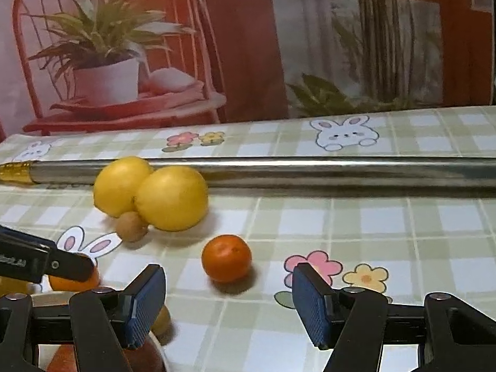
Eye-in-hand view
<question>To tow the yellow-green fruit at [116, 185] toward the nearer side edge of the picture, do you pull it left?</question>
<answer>yes</answer>
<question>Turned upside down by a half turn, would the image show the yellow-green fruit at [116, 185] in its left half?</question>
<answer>no</answer>
